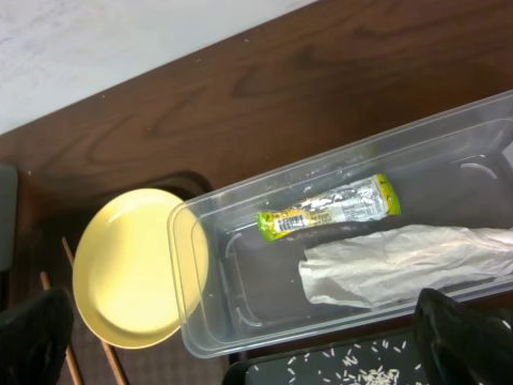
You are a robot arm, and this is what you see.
[request] Given the gripper's current pointing direction, how far ahead of the fingertips is the white napkin at pixel [371, 271]?
[reply] ~18.9 cm.
[request] I'm aiming for the white napkin at pixel [371, 271]: left or right from here?
[reply] Right.
[request] how far is the hand from the yellow plate at pixel [124, 287] at the finger tips
[reply] ~37.3 cm.
